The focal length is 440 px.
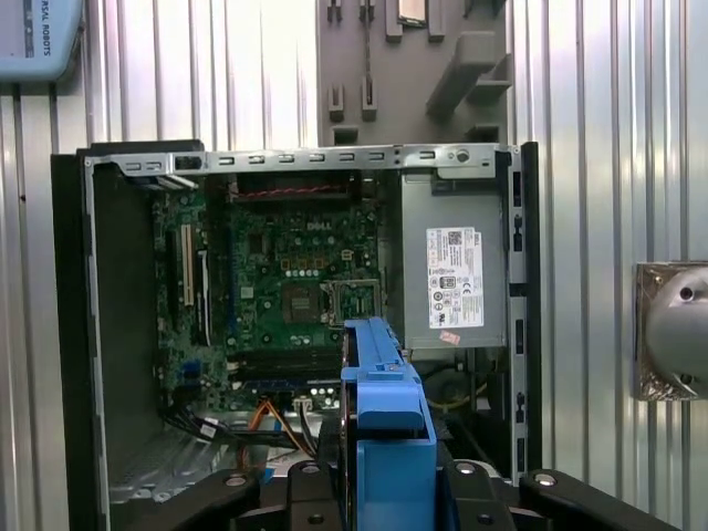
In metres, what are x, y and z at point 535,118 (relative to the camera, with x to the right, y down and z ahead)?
(0.208, -0.174, 0.494)

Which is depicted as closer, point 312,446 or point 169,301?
point 312,446

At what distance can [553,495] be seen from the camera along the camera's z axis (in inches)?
4.01

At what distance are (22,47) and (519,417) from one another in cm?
59.1

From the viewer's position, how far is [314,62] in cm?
48.9

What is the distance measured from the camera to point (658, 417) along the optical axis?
506mm

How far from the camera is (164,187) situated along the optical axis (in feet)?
1.48

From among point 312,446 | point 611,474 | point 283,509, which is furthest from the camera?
point 611,474

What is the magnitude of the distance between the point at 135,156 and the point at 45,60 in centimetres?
24.4

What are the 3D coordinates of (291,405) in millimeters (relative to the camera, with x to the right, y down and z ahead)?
(-65, 142, 467)

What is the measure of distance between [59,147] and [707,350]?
0.73m

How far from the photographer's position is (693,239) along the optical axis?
1.638 ft

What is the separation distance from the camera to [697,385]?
472 mm

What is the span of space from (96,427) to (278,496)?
29.0 centimetres

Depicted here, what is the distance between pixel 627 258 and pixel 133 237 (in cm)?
53.1

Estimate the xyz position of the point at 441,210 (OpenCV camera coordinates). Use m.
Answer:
(0.069, -0.047, 0.339)

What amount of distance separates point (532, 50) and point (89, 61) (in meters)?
0.50

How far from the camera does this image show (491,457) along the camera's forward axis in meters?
0.39

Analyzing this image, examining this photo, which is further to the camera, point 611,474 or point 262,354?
point 611,474

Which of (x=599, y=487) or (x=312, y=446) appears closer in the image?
(x=312, y=446)

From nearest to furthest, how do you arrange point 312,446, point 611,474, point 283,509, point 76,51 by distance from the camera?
point 283,509, point 312,446, point 76,51, point 611,474

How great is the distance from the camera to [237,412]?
18.87 inches

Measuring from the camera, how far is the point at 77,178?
319mm
